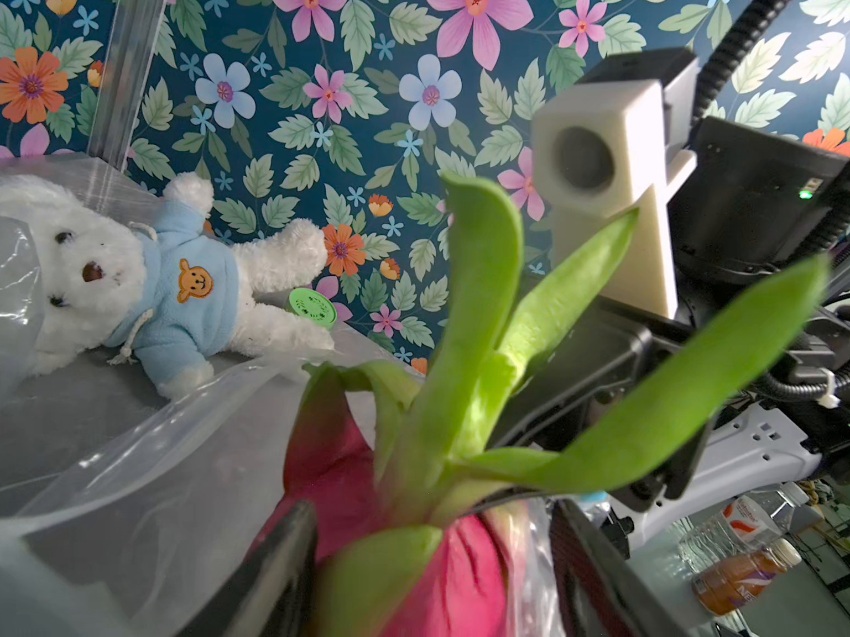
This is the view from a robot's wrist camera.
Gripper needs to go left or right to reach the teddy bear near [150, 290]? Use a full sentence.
Horizontally, the teddy bear near [150, 290] is offset from the gripper to the left.
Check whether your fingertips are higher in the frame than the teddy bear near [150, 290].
No.
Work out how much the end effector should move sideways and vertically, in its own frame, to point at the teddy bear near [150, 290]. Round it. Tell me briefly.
Shift 26 centimeters to the left and 5 centimeters down.
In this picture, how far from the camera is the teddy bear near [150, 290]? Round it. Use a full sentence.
The distance from the camera to the teddy bear near [150, 290] comes out to 33 centimeters.
